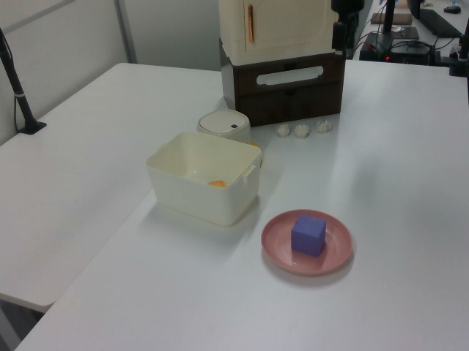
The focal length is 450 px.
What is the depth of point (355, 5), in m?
0.995
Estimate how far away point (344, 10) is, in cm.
100.3
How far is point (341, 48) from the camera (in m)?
1.022
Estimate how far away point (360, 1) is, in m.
0.997
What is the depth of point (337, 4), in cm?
100.5
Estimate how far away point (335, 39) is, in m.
1.017
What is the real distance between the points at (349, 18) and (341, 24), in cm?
4.3
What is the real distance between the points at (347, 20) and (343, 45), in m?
0.058
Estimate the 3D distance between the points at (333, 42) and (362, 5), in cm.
10.1
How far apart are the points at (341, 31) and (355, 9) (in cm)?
5.8
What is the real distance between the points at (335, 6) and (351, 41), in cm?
13.5
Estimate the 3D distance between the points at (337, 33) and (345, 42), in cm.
3.3
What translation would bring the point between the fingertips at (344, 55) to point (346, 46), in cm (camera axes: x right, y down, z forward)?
1.3, -3.0, 2.9
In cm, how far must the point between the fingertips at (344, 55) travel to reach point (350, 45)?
4.4
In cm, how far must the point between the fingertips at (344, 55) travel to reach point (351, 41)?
4.7
